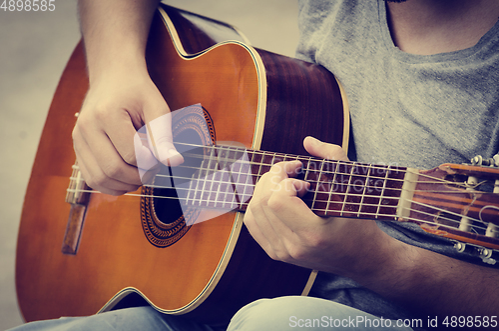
Checking: how far is the fretboard at x=323, y=176 from the guitar body at x=133, y=222? Answer: ~24.4 centimeters.
From this vantage point, how far off is the guitar body at x=133, y=222? Answer: ~48.3 centimeters.
What's the camera's distance to the fretboard at x=323, y=176? Answer: ~35.3 centimeters.
Relative to point x=467, y=38, how far back does point x=167, y=194 sit? Answer: ~7.2 centimeters.
the depth at the fret at x=213, y=173? Answer: ~40.5 centimeters.
How far does the camera sit from point x=409, y=22? Answer: ~41.6 centimeters.
What's the camera's distance to point x=484, y=58? Answer: ~36.8 centimeters.
